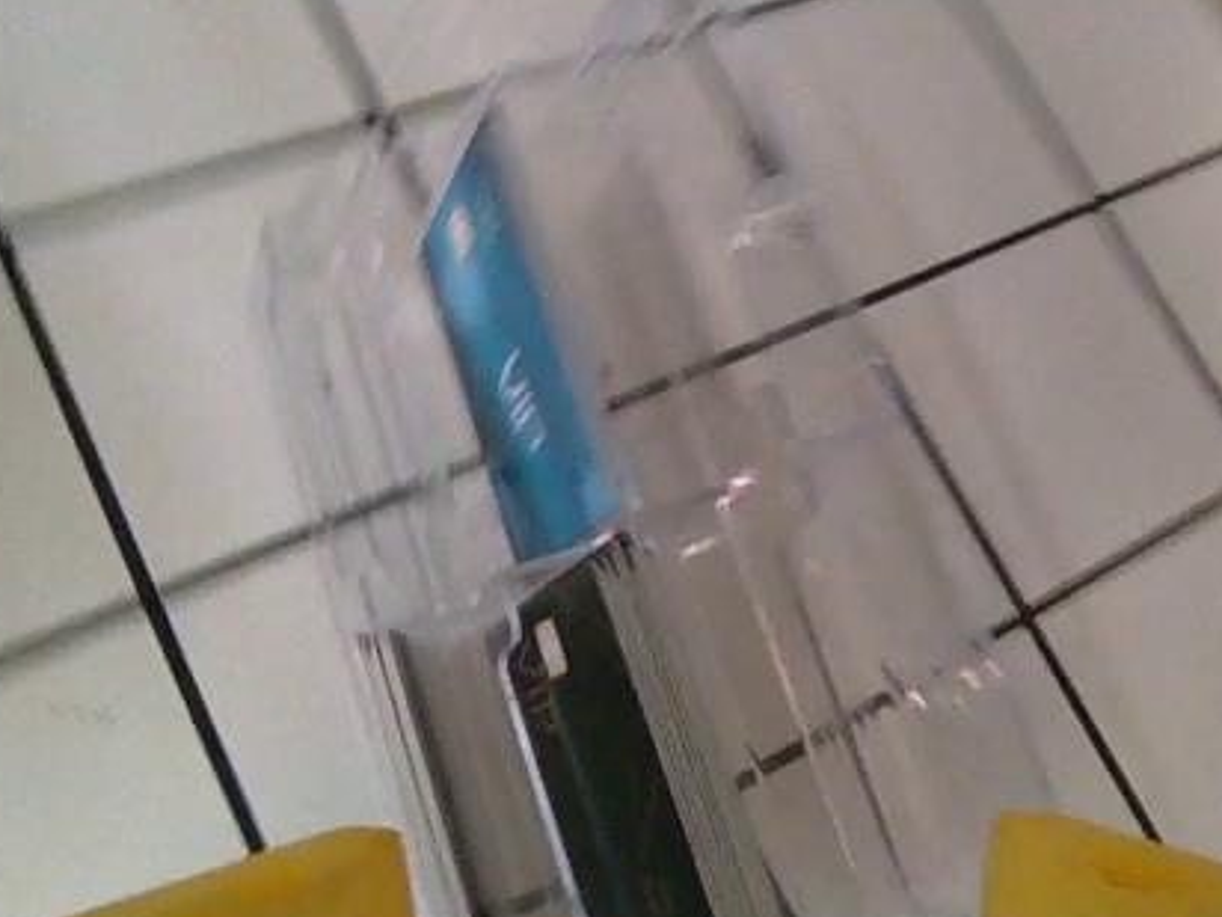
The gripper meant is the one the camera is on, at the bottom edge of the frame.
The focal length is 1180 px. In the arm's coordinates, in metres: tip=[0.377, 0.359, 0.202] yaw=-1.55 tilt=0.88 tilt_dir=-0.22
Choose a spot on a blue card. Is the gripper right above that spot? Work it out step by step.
Blue card: pixel (514, 366)
Going straight down, the gripper lands at: (455, 914)
Error right in the image ≈ 0.000 m
Error up in the image ≈ 0.106 m
Image right, in the arm's axes = (cos(yaw), sin(yaw)) = (cos(-1.55), sin(-1.55)) = (0.021, -1.000)
Image up, in the arm's axes = (-sin(yaw), cos(yaw)) = (1.000, 0.021)
Move = error right · image right + error up · image up = 0.000 · (0.021, -1.000) + 0.106 · (1.000, 0.021) = (0.106, 0.002) m
Goal = tip + move = (0.377, 0.359) + (0.106, 0.002) = (0.483, 0.361) m
Length of the move = √(0.106² + 0.002²) = 0.106 m
Lined up (within 0.02 m)? 0.106 ≥ 0.02, so no
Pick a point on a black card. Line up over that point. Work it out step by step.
Black card: pixel (624, 885)
Going straight down, the gripper lands at: (455, 914)
Error right in the image ≈ 0.025 m
Error up in the image ≈ 0.003 m
Image right, in the arm's axes = (cos(yaw), sin(yaw)) = (cos(-1.55), sin(-1.55)) = (0.021, -1.000)
Image up, in the arm's axes = (-sin(yaw), cos(yaw)) = (1.000, 0.021)
Move = error right · image right + error up · image up = 0.025 · (0.021, -1.000) + 0.003 · (1.000, 0.021) = (0.004, -0.025) m
Goal = tip + move = (0.377, 0.359) + (0.004, -0.025) = (0.381, 0.334) m
Length of the move = √(0.004² + (-0.025)²) = 0.025 m
Lined up before moving (within 0.02 m)? 0.025 ≥ 0.02, so no
